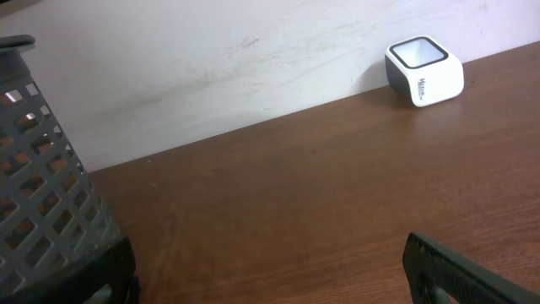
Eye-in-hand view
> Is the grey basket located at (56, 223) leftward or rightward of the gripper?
left
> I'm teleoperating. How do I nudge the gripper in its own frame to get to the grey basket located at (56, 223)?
20.9 cm left, 10.5 cm down and 13.6 cm forward
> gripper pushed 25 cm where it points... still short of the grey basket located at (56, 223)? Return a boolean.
False
